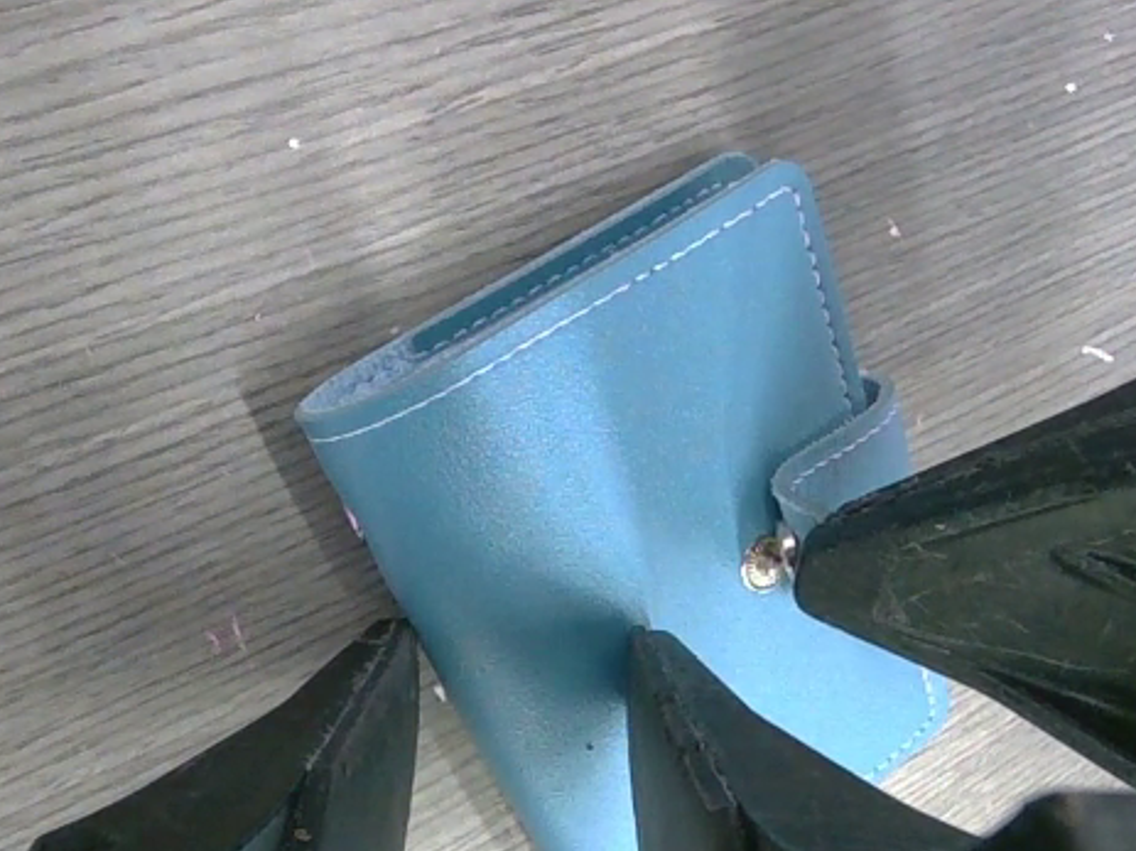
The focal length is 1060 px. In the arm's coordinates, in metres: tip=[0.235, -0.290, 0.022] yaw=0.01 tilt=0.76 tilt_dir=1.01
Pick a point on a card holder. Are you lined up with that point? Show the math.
Card holder: at (624, 420)
Spot straight below the gripper: (512, 650)
Error right in the picture ≈ 0.010 m
Error up in the picture ≈ 0.034 m
Picture right, in the arm's axes = (cos(yaw), sin(yaw)) = (cos(0.01), sin(0.01)) = (1.000, 0.010)
Picture up, in the arm's axes = (-sin(yaw), cos(yaw)) = (-0.010, 1.000)
Move = error right * picture right + error up * picture up = 0.010 * (1.000, 0.010) + 0.034 * (-0.010, 1.000) = (0.010, 0.034) m
Goal = tip + move = (0.235, -0.290) + (0.010, 0.034) = (0.245, -0.256) m
Distance to move = sqrt(0.010^2 + 0.034^2) = 0.035 m
Lined up (within 0.02 m)? 0.035 >= 0.02, so no
